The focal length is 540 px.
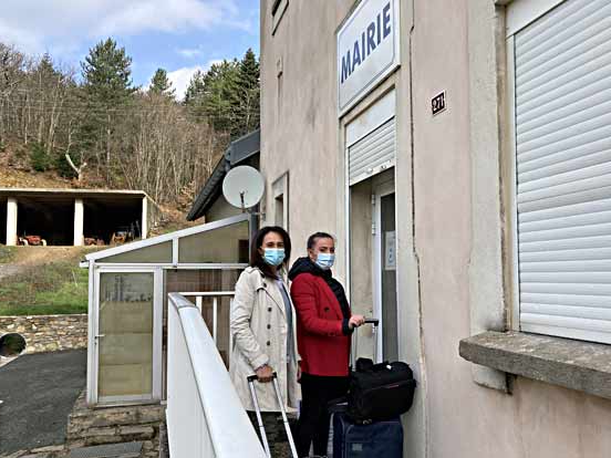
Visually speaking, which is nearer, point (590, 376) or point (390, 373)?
point (590, 376)

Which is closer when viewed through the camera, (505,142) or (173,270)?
(505,142)

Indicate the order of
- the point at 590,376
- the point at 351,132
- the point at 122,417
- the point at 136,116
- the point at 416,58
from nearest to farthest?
the point at 590,376 → the point at 416,58 → the point at 351,132 → the point at 122,417 → the point at 136,116

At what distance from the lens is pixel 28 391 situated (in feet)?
43.3

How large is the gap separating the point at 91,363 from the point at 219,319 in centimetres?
222

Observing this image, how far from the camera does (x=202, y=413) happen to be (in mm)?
1584

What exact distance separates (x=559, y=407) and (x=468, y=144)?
1.30 metres

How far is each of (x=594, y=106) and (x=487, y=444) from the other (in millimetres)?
1562

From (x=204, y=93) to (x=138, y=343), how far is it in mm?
44035

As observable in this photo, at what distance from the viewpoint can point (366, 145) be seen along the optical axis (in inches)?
168

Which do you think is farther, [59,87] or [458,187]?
[59,87]

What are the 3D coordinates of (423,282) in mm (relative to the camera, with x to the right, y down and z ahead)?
(704, 320, 3228)

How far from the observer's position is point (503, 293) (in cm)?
239

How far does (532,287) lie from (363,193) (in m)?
2.38

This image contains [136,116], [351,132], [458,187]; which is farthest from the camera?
[136,116]

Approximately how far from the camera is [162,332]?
9.03 m

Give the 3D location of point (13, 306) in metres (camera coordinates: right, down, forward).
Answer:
(-10.76, 2.88, 20.19)

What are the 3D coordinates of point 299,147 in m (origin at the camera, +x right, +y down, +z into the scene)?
(-0.07, -0.96, 6.41)

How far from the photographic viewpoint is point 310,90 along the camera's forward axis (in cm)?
598

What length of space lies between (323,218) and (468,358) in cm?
300

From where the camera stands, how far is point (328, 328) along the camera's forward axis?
3.23m

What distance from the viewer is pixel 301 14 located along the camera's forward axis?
21.4 ft

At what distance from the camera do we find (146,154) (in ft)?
141
